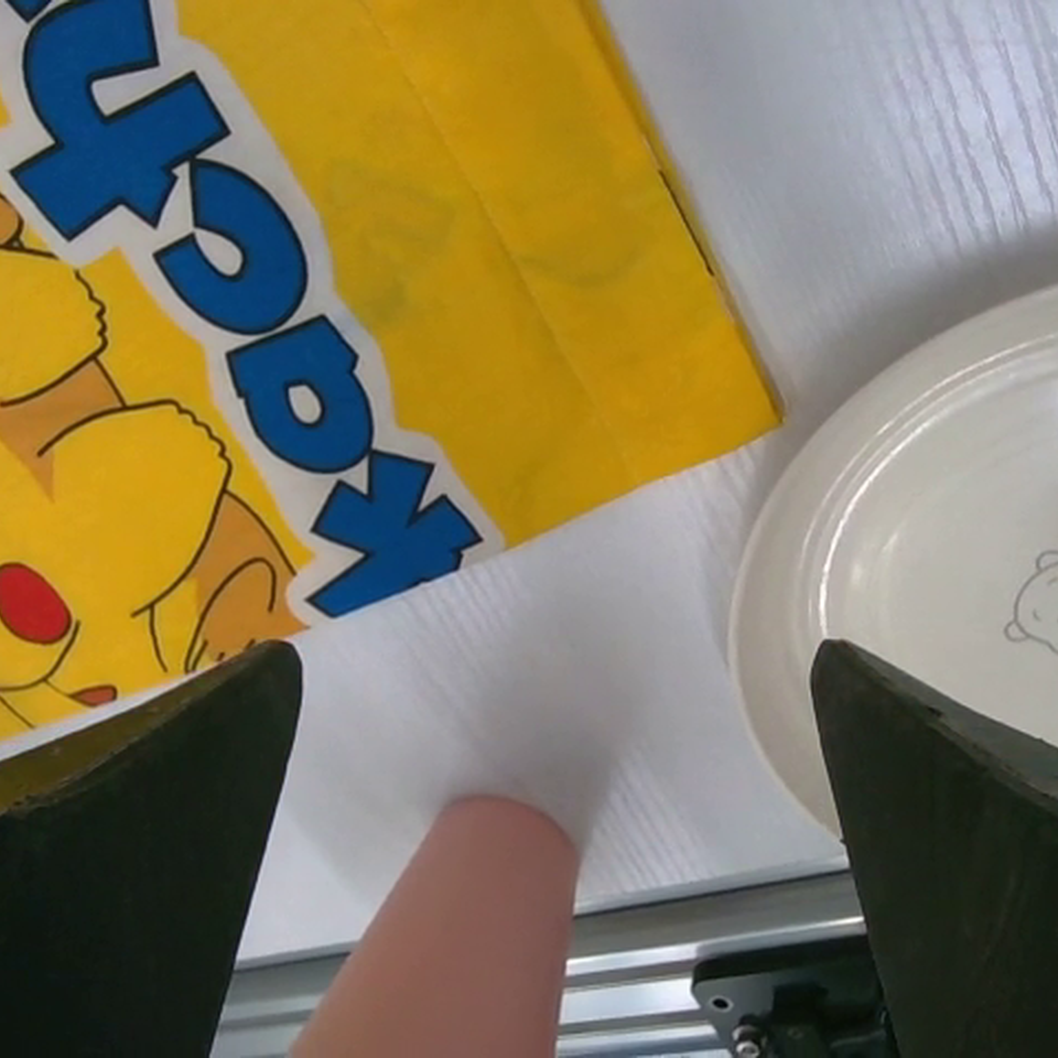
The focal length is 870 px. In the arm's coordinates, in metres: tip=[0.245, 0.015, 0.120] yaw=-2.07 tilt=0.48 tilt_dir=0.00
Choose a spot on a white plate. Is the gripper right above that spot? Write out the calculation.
White plate: pixel (1032, 516)
Where the gripper would land: (648, 445)
Gap right in the image ≈ 0.103 m
Gap up in the image ≈ -0.009 m
Image right, in the arm's axes = (cos(yaw), sin(yaw)) = (cos(-2.07), sin(-2.07)) = (-0.479, -0.878)
Image up, in the arm's axes = (-sin(yaw), cos(yaw)) = (0.878, -0.479)
Move = gap right × image right + gap up × image up = 0.103 × (-0.479, -0.878) + (-0.009) × (0.878, -0.479) = (-0.057, -0.086) m
New position = tip + move = (0.245, 0.015) + (-0.057, -0.086) = (0.188, -0.071) m
Distance to move = √((-0.057)² + (-0.086)²) = 0.103 m
Lined up (within 0.02 m)? 0.103 ≥ 0.02, so no
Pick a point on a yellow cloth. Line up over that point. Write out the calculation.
Yellow cloth: pixel (278, 309)
Where the gripper would land: (648, 445)
Gap right in the image ≈ -0.107 m
Gap up in the image ≈ 0.032 m
Image right, in the arm's axes = (cos(yaw), sin(yaw)) = (cos(-2.07), sin(-2.07)) = (-0.479, -0.878)
Image up, in the arm's axes = (-sin(yaw), cos(yaw)) = (0.878, -0.479)
Move = gap right × image right + gap up × image up = -0.107 × (-0.479, -0.878) + 0.032 × (0.878, -0.479) = (0.079, 0.079) m
New position = tip + move = (0.245, 0.015) + (0.079, 0.079) = (0.324, 0.094) m
Distance to move = √(0.079² + 0.079²) = 0.112 m
Lined up already (within 0.02 m)? 0.112 ≥ 0.02, so no
